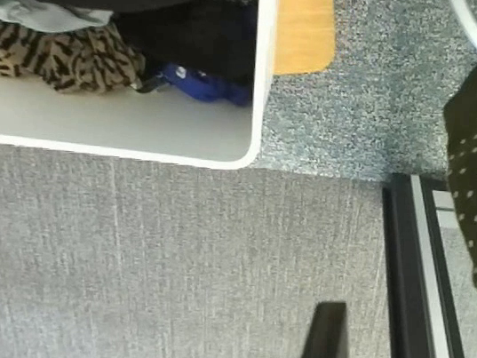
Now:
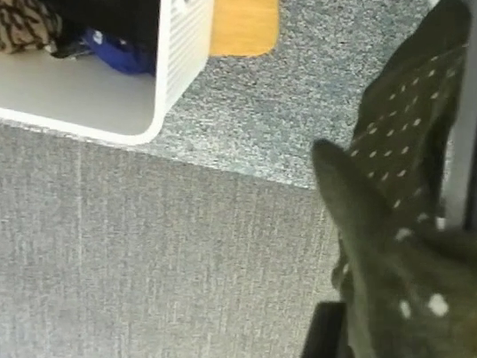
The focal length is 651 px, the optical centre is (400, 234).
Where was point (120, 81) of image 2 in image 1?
[202, 109]
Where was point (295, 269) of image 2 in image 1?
[326, 255]
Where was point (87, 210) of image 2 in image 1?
[123, 217]
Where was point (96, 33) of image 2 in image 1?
[179, 68]
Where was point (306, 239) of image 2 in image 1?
[334, 226]
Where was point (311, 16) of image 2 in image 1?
hidden
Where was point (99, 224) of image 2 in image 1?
[135, 229]
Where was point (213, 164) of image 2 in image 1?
hidden
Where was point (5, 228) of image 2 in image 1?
[46, 242]
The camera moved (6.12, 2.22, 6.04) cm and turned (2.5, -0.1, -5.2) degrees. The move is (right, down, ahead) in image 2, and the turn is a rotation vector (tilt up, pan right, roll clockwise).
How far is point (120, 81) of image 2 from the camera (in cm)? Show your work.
In image 1: (202, 109)
Lens distortion: small
With the camera's turn undone = (202, 109) rotated by (-2.5, 0.1, 5.2) degrees = (216, 121)
Parallax in x = 216 - 120 = 96 px
Pixels from centre = 216 - 400 = -184 px
Depth = (focal length · move right - pixels from centre · move ahead) / parallax = (651 · 6.12 - (-184) · 6.04) / 96 = (3984.12 - (-1111.36)) / 96 = 5095.48 / 96 = 53.1 cm
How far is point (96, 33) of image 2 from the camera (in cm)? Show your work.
In image 1: (179, 68)
Lens distortion: small
With the camera's turn undone = (179, 68) rotated by (-2.5, 0.1, 5.2) degrees = (197, 79)
Parallax in x = 197 - 96 = 101 px
Pixels from centre = 197 - 400 = -203 px
Depth = (focal length · move right - pixels from centre · move ahead) / parallax = (651 · 6.12 - (-203) · 6.04) / 101 = (3984.12 - (-1226.12)) / 101 = 5210.24 / 101 = 51.6 cm
